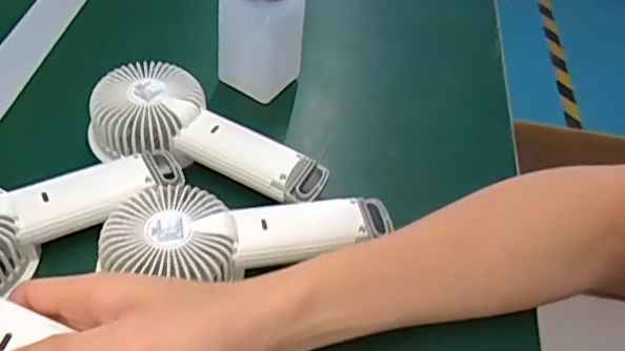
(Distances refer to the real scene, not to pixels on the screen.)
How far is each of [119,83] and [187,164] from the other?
74 millimetres

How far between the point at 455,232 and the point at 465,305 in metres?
0.044

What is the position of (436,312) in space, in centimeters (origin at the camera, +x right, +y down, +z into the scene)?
(7.2, 8.0, 34.5)

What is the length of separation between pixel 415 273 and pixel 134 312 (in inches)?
5.86

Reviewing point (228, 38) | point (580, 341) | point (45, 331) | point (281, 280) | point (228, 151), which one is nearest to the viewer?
point (45, 331)

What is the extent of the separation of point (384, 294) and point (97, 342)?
0.147 metres

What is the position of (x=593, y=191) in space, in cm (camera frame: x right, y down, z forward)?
(16.0, 0.9, 33.9)

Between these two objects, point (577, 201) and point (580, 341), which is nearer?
point (577, 201)

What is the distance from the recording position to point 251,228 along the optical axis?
359 mm

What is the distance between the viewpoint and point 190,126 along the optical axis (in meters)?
0.413

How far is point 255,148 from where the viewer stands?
41.3 cm

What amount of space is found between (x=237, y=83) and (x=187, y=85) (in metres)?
0.055

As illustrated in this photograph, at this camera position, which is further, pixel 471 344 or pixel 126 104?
pixel 126 104

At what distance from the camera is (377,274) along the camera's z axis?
323 millimetres

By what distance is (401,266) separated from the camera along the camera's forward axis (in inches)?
12.87

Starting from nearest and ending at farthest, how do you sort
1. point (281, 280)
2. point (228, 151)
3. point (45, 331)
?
point (45, 331), point (281, 280), point (228, 151)

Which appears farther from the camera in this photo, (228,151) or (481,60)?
(481,60)

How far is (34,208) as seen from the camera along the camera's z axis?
35.7 cm

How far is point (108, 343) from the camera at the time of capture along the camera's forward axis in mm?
263

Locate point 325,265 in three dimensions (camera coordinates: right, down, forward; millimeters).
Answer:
(7, 48, 320)

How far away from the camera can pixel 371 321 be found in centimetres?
32.7

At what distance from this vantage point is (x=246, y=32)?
1.463 feet

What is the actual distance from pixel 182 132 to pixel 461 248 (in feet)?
0.662
